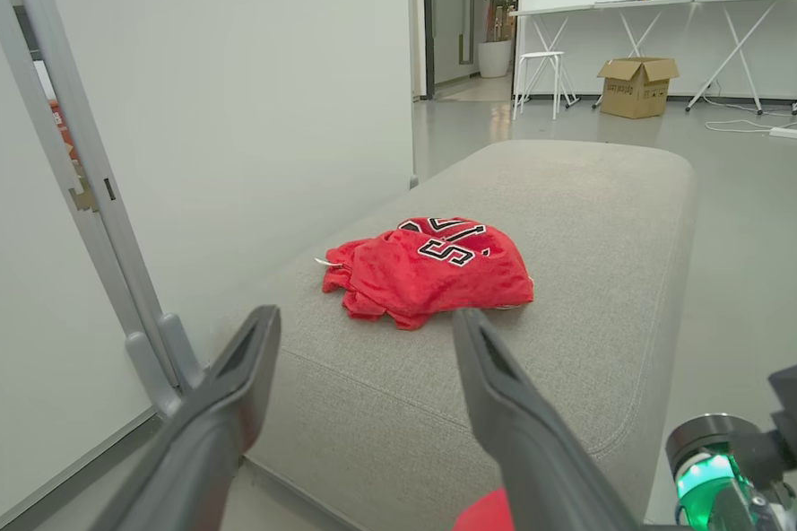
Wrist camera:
**Question:** Given the cardboard box seen at (637,76) and the grey seat seen at (367,442), return the one farther from the camera.
a) the cardboard box
b) the grey seat
**Answer:** a

**Question:** Quick question, how long is the red garment seen at (443,265)?
a) 201.7 cm
b) 42.9 cm
c) 93.0 cm
d) 19.8 cm
**Answer:** d

